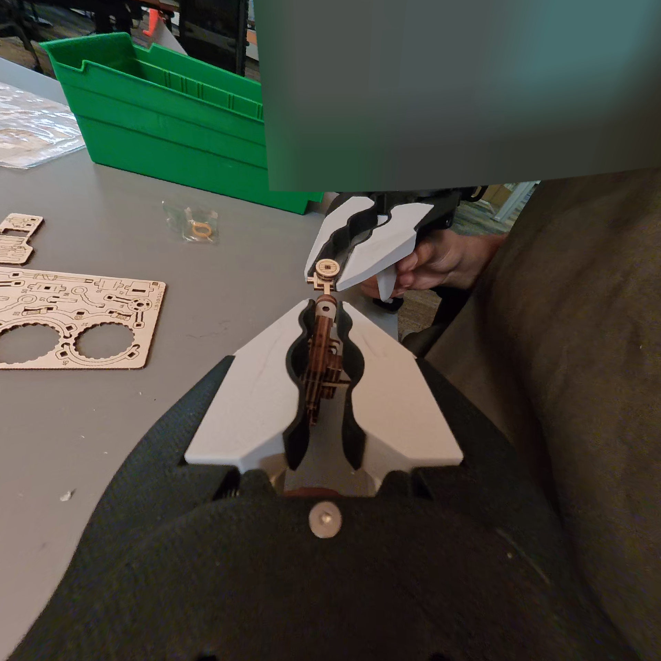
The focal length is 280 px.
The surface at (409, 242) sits 17.5 cm from the camera.
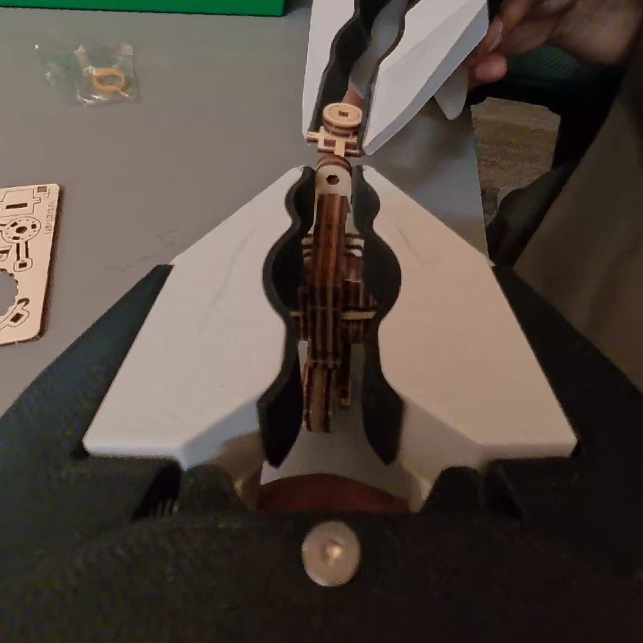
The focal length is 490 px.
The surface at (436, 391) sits 7.5 cm from the camera.
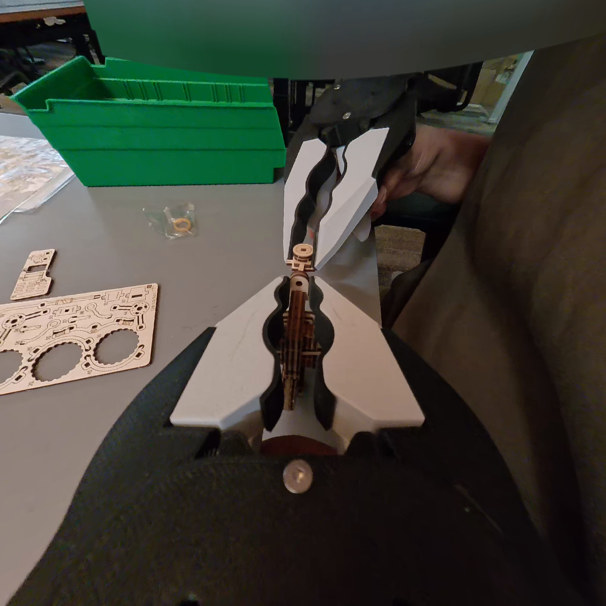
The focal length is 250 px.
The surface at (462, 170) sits 25.9 cm from the camera.
